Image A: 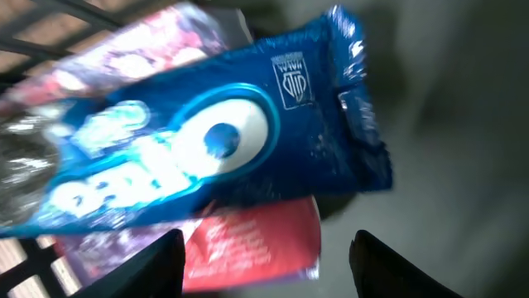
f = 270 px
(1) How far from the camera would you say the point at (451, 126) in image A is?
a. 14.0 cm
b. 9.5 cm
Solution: a. 14.0 cm
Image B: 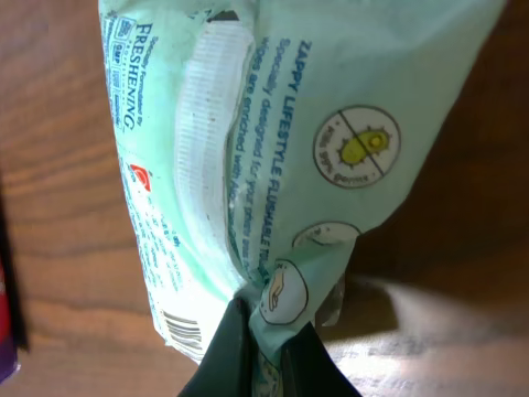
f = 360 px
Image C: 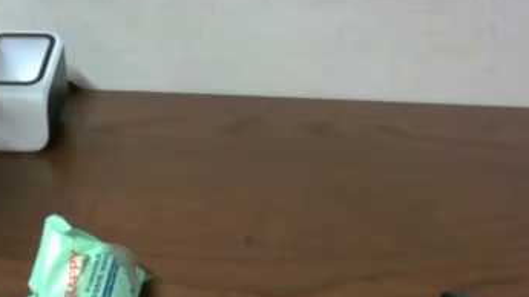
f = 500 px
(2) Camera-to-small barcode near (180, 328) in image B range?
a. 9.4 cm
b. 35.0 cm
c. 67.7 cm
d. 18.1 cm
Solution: a. 9.4 cm
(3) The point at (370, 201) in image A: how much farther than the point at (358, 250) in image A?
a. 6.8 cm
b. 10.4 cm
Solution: a. 6.8 cm
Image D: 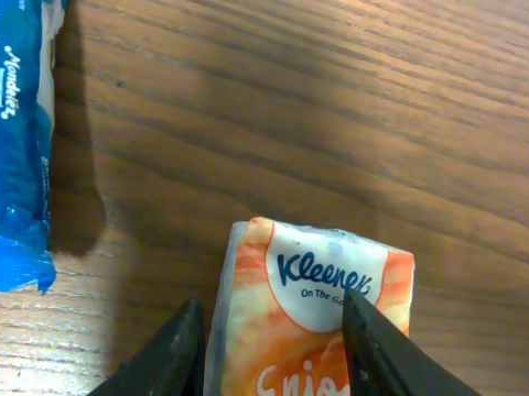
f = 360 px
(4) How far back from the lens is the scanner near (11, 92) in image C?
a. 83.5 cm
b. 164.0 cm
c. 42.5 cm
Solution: c. 42.5 cm
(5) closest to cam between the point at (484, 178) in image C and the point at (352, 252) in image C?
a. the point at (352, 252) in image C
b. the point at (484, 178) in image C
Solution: a. the point at (352, 252) in image C
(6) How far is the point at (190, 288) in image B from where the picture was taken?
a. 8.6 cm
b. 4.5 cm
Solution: a. 8.6 cm
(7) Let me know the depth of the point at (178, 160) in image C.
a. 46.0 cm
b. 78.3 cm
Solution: a. 46.0 cm
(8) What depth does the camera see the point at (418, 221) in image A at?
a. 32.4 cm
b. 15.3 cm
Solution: b. 15.3 cm
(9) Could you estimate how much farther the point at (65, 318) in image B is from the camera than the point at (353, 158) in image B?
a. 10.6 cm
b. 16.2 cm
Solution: a. 10.6 cm
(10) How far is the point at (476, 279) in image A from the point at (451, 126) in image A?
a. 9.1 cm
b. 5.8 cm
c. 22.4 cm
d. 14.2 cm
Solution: a. 9.1 cm
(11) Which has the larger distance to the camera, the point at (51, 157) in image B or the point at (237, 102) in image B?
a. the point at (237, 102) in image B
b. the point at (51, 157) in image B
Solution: b. the point at (51, 157) in image B
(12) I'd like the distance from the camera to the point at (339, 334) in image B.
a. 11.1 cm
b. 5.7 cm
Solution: a. 11.1 cm
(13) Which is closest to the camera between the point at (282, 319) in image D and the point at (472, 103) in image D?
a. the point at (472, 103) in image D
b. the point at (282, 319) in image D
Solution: b. the point at (282, 319) in image D
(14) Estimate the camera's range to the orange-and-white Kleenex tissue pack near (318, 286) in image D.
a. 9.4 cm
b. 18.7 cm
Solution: a. 9.4 cm
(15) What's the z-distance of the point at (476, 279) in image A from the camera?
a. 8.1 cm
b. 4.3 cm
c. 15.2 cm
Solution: c. 15.2 cm
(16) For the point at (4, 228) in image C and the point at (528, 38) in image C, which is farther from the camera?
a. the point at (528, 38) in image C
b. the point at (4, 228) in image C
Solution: a. the point at (528, 38) in image C
